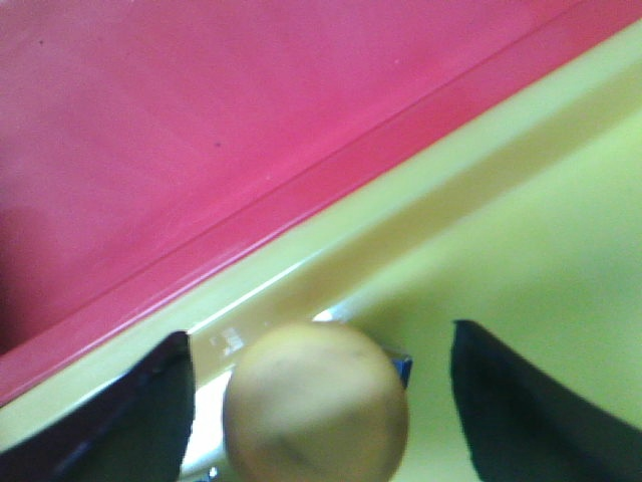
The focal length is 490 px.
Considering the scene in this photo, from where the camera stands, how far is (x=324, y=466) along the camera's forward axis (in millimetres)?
97

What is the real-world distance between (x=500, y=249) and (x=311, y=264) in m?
0.069

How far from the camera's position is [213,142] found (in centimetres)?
19.9

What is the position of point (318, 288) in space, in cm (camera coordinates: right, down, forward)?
(0.0, 2.0, 16.6)

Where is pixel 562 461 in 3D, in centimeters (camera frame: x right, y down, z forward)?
(3.2, 3.0, 6.6)

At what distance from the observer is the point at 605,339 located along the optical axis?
0.162 metres

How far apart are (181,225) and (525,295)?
129 mm

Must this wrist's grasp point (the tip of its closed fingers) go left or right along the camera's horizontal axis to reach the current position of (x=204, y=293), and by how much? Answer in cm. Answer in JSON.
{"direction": "left", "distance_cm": 3.9}

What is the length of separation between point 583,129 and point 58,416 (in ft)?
0.633

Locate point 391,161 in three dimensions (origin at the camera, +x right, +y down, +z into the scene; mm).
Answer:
(24, -22, 158)

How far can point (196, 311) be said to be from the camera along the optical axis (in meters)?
0.155

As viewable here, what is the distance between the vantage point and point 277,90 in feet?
0.651

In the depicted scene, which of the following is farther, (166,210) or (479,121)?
(166,210)

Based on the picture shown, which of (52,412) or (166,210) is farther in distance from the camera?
(166,210)

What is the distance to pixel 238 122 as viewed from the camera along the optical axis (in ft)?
0.651

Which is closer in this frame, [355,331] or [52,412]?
[355,331]

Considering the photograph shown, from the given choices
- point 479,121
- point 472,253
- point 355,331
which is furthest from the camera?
point 472,253

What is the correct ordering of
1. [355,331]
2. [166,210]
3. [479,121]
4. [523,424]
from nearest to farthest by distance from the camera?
[523,424] → [355,331] → [479,121] → [166,210]

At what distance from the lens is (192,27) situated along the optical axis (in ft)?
0.688

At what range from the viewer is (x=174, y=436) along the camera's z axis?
96 mm

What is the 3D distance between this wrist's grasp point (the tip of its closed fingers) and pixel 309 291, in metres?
0.050

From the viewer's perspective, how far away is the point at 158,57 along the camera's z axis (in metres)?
0.210

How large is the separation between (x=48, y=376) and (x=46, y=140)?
0.335 feet

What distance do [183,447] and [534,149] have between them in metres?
0.134

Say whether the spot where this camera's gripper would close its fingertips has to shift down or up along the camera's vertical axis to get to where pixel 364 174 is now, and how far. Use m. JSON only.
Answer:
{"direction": "up", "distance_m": 0.050}

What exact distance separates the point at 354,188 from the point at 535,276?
0.230 ft

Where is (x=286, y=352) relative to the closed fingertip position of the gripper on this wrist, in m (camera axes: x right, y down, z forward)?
(-0.010, -0.006, -0.014)
